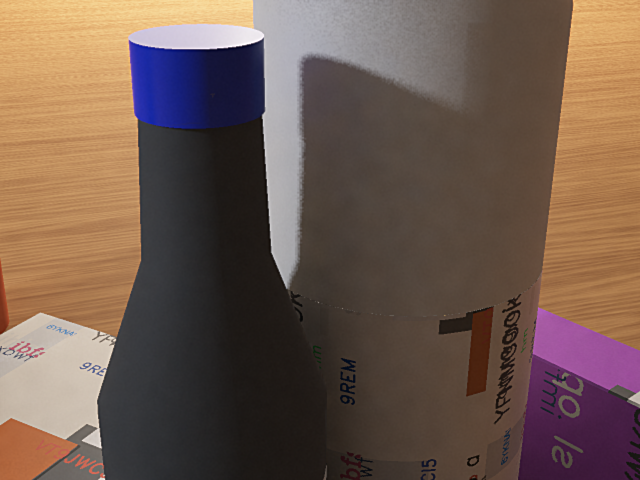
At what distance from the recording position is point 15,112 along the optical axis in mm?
1004

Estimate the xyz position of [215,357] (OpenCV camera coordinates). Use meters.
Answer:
(-0.024, 0.027, 0.206)

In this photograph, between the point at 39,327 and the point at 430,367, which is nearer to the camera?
the point at 430,367

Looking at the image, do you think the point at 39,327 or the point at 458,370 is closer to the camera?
the point at 458,370

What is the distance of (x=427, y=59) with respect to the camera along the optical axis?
0.211 m

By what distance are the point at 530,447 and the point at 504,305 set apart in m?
0.131

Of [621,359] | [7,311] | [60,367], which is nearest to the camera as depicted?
[621,359]

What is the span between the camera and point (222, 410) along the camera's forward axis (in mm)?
208

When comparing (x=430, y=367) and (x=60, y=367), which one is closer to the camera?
(x=430, y=367)

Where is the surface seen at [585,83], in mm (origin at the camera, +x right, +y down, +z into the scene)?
(344, -203, 1155)

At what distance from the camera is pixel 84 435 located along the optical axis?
42.1 cm

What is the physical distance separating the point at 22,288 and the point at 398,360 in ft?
1.369

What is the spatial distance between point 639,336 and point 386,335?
1.157 ft

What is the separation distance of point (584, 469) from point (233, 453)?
18.0 centimetres

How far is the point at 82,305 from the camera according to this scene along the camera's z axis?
22.67 inches

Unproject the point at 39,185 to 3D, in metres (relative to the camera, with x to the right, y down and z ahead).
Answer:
(-0.247, -0.048, 0.784)

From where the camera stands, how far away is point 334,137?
0.224m

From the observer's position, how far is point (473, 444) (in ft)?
0.856

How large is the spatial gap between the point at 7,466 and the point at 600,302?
1.243 feet

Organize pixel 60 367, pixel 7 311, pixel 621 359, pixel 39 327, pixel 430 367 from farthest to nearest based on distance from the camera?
pixel 7 311 > pixel 39 327 > pixel 60 367 > pixel 621 359 > pixel 430 367

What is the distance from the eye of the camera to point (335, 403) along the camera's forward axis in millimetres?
255

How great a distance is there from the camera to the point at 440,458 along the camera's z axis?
0.258 m

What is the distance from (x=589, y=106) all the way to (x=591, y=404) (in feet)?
2.571
